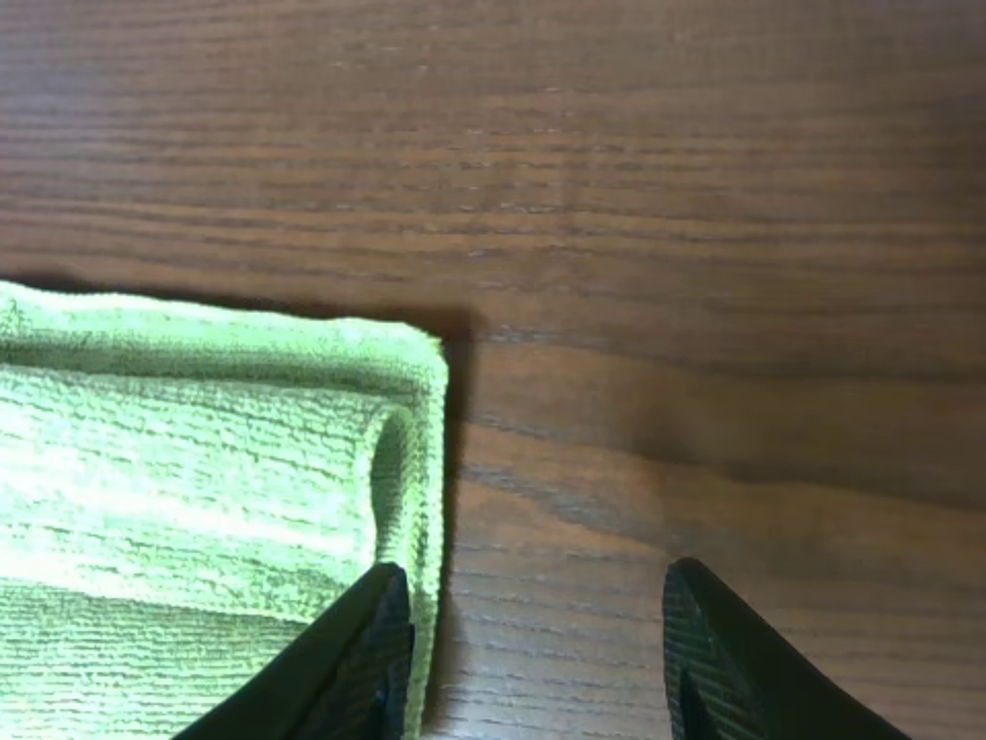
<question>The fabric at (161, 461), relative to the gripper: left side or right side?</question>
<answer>That's left.</answer>
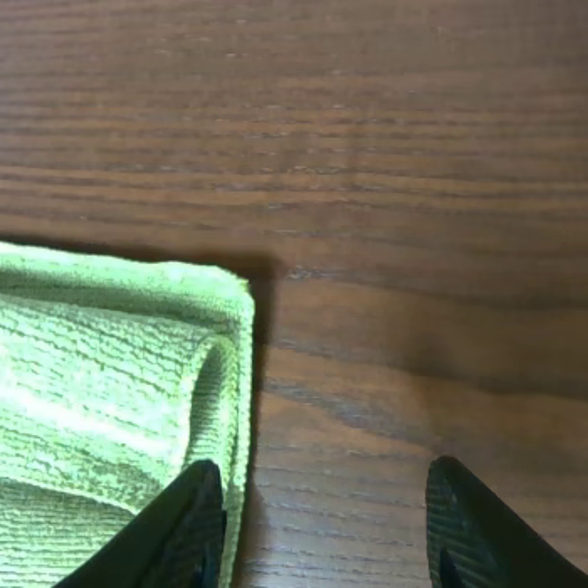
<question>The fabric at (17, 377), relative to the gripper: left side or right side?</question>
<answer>That's left.</answer>
